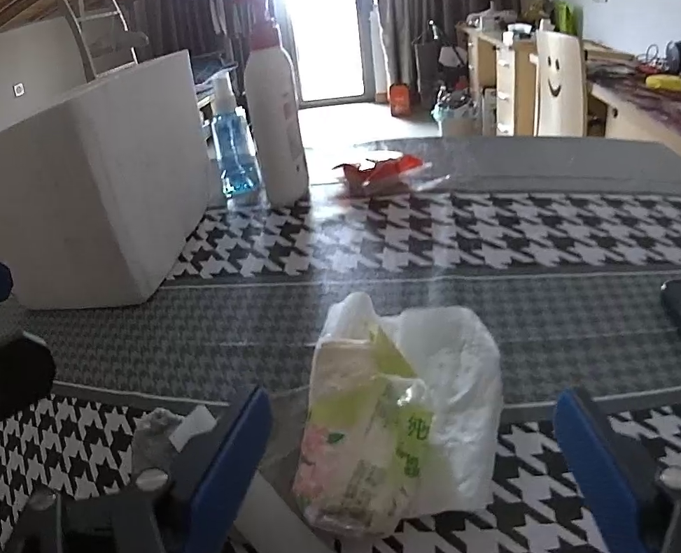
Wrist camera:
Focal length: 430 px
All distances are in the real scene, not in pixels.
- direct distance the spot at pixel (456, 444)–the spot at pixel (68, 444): 21.6 cm.
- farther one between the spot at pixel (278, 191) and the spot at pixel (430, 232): The spot at pixel (278, 191).
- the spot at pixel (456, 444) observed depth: 16.3 cm.
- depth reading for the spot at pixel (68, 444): 20.2 cm.
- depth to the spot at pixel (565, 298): 23.6 cm.
